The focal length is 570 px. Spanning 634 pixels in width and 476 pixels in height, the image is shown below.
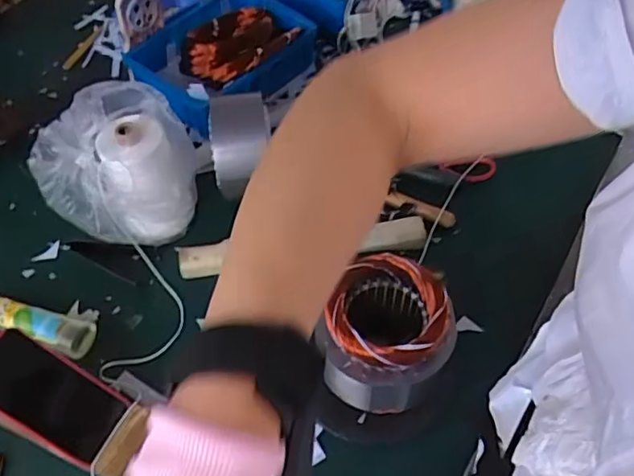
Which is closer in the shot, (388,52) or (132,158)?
(388,52)

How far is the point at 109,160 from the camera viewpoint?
0.70 metres

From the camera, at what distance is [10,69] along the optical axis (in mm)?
1001

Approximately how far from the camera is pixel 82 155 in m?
0.71

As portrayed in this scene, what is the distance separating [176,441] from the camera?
0.20 metres

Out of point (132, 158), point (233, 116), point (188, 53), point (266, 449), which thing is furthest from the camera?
point (188, 53)

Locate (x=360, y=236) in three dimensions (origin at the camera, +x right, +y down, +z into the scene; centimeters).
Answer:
(2.3, -0.1, 29.9)

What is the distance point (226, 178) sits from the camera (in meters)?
0.78

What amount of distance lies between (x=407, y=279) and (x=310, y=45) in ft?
1.79

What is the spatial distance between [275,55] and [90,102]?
0.33m

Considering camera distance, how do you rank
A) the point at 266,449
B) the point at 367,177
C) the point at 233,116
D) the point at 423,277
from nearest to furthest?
1. the point at 266,449
2. the point at 367,177
3. the point at 423,277
4. the point at 233,116

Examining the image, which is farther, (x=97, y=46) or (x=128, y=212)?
(x=97, y=46)

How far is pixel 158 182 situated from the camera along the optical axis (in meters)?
0.74

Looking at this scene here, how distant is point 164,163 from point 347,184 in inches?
19.78

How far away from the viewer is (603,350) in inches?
10.83

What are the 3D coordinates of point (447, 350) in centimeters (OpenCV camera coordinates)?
(13.2, 11.4, 57.9)

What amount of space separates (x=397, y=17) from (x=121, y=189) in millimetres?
657

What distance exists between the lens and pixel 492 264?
0.76m

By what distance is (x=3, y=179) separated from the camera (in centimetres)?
83.4

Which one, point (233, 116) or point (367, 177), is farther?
point (233, 116)

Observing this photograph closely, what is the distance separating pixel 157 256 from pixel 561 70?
62.9cm

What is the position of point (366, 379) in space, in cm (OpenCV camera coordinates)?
(5.0, 14.3, 57.8)

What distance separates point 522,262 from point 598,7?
55.0cm
